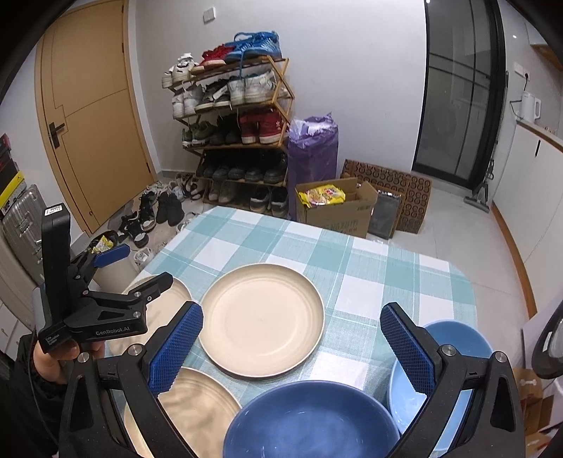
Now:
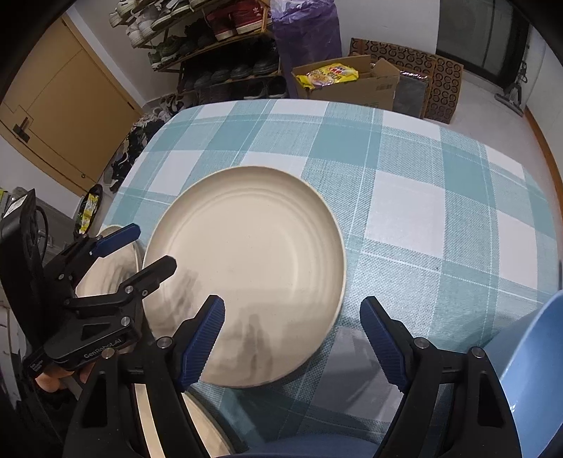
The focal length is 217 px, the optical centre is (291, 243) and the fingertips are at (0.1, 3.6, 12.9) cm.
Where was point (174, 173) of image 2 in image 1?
[217, 254]
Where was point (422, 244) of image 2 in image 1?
[366, 313]
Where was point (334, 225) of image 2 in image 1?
[320, 300]
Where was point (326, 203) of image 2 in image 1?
[316, 289]
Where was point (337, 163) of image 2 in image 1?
[323, 270]
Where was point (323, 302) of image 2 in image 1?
[312, 336]
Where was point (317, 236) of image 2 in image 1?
[310, 305]
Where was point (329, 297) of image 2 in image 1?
[314, 337]
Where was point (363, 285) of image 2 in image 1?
[332, 332]
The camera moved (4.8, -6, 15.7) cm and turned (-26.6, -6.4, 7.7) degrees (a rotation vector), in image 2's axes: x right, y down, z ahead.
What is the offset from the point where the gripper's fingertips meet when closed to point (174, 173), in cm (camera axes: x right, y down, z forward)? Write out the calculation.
In image 1: (217, 254)
Lens distortion: too large to triangulate
Estimated depth: about 26.3 cm
Right of the camera: about -16.7 cm
Down from the camera: about -10.0 cm
From the fingertips = (right, down, depth) - fingertips = (-16.7, -10.0, 26.3) - (0.1, 3.6, 12.9) = (-16.8, -13.6, 13.4) cm
Between the fingers? no
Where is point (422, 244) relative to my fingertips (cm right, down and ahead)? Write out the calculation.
In image 1: (366, 313)
Lens distortion: too large to triangulate
Estimated depth: about 16.6 cm
Right of the camera: about 11.5 cm
Down from the camera: about 0.0 cm
From the fingertips = (right, down, depth) - fingertips = (11.5, 0.0, 16.6) - (0.1, 3.6, 12.9) = (11.4, -3.6, 3.7) cm
Between the fingers? no
